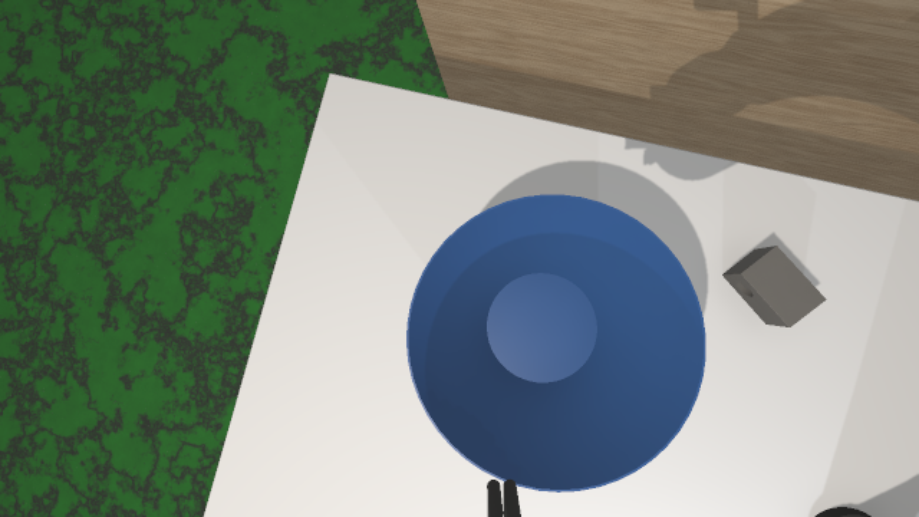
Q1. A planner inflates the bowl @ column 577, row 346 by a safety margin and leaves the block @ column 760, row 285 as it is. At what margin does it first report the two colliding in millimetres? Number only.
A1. 115

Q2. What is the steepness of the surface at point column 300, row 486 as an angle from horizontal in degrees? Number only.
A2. 0

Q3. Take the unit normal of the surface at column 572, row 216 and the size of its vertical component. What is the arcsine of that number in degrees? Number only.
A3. 24

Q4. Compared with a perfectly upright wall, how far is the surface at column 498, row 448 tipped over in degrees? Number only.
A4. 24

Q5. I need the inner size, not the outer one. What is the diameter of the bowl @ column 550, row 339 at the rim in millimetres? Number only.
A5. 255

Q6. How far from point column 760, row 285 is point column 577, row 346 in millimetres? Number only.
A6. 198

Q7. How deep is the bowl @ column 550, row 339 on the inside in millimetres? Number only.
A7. 134

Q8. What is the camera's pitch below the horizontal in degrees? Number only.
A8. 82

